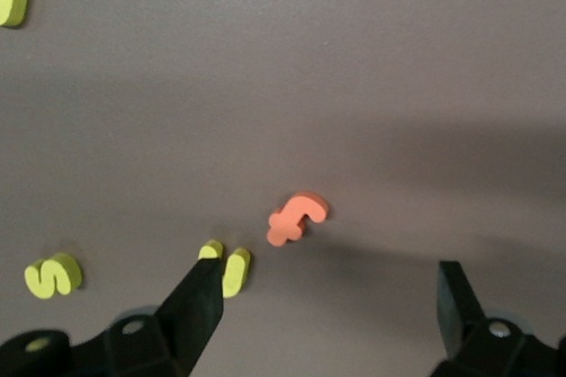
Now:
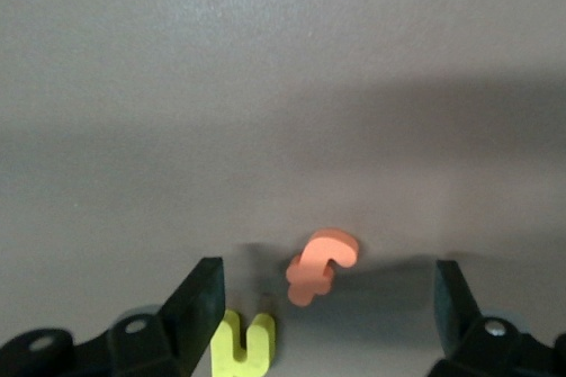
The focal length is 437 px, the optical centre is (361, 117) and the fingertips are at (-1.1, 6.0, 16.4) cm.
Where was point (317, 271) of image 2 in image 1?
[293, 222]
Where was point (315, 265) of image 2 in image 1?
[292, 217]
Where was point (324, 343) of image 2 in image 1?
[287, 277]
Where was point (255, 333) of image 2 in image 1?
[234, 261]
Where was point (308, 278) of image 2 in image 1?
[285, 226]
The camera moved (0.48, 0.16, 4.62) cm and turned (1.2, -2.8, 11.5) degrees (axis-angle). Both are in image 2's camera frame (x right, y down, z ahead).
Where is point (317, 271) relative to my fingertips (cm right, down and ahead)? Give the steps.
In image 1: (293, 222)
Lens distortion: small
Corrected for the turn = (293, 222) rotated by (-1.2, 2.8, -11.5) degrees = (337, 240)
Disparity in y = 240 - 271 = -31 px
Pixels from centre = 240 - 117 = 123 px
Depth = (focal length · move down - pixels from centre · move ahead) / disparity = (437 · 0.16 - 123 · 4.62) / (-31) = (69.92 - 568.26) / (-31) = -498.34 / (-31) = 16.1 cm
Right of the camera = (x - centre x) · depth / focal length = (317 - 361) · 16.1 / 437 = -1.6 cm
Down from the camera = (y - centre y) · depth / focal length = (271 - 117) · 16.1 / 437 = 5.7 cm
Offset = (right, down, depth) - fingertips = (-1.6, 5.7, 16.1) - (-1.1, 6.0, 16.4) = (-0.5, -0.3, -0.3) cm
Would the fingertips close on that exact spot? yes
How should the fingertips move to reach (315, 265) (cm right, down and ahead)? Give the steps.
In image 1: (292, 217)
Lens distortion: small
Corrected for the turn = (292, 217) rotated by (-1.2, 2.8, -11.5) degrees = (335, 236)
Disparity in y = 236 - 265 = -29 px
Pixels from centre = 236 - 117 = 119 px
Depth = (focal length · move down - pixels from centre · move ahead) / disparity = (437 · 0.16 - 119 · 4.62) / (-29) = (69.92 - 549.78) / (-29) = -479.86 / (-29) = 16.5 cm
Right of the camera = (x - centre x) · depth / focal length = (315 - 361) · 16.5 / 437 = -1.7 cm
Down from the camera = (y - centre y) · depth / focal length = (265 - 117) · 16.5 / 437 = 5.6 cm
Offset = (right, down, depth) - fingertips = (-1.7, 5.6, 16.5) - (-1.1, 6.0, 16.4) = (-0.6, -0.4, 0.1) cm
Would the fingertips close on that exact spot? yes
